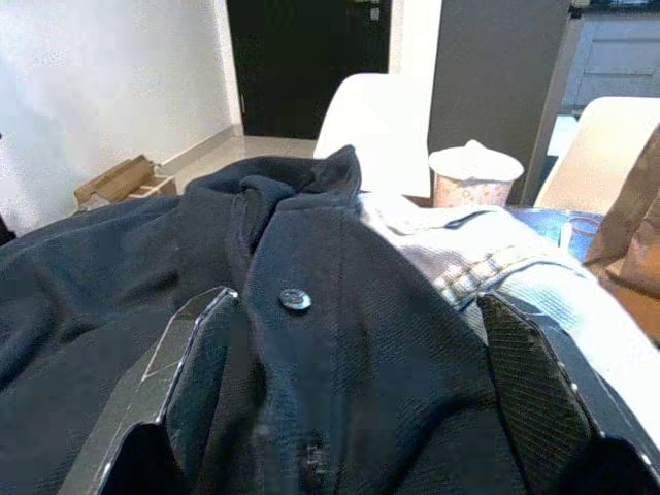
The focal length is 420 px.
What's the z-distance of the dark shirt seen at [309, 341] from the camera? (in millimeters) 122
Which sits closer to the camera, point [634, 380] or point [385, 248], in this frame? point [634, 380]
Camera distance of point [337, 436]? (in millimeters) 94
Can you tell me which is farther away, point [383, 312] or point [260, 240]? point [260, 240]
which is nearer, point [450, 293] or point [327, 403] point [327, 403]
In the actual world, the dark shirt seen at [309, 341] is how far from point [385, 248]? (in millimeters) 49
